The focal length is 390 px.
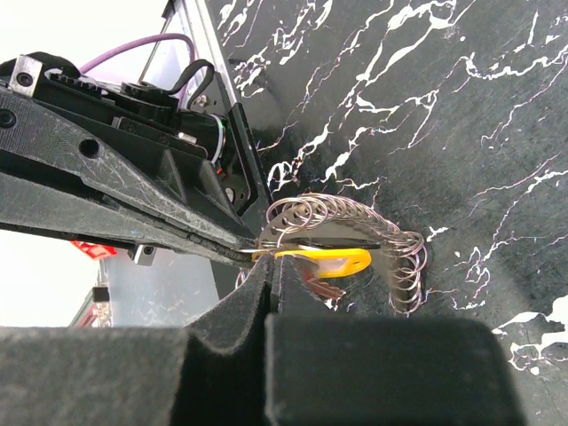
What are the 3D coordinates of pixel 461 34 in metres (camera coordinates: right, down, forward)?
(0.113, -0.114, 0.241)

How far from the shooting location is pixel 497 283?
0.692ft

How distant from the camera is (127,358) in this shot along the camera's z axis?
32 mm

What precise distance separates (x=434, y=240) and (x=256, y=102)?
253mm

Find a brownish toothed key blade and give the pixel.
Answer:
[323, 288]

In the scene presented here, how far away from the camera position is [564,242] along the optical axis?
0.618 feet

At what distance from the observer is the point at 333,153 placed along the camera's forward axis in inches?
12.54

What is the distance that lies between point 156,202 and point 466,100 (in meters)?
0.193

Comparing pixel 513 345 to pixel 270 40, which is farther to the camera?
pixel 270 40

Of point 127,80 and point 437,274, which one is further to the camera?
point 127,80

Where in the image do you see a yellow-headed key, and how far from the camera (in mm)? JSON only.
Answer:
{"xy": [336, 260], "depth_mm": 169}

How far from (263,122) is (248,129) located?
3.4 centimetres

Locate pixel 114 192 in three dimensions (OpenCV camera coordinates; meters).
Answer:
(-0.070, -0.009, 0.161)

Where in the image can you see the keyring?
(406, 266)

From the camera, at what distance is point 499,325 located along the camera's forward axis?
0.208 metres

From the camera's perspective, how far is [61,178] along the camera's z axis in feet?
0.549

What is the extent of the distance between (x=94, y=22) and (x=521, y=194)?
26.56 inches

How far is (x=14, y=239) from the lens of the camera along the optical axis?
163.0 centimetres

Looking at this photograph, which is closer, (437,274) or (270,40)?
(437,274)

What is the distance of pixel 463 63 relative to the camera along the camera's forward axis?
238mm
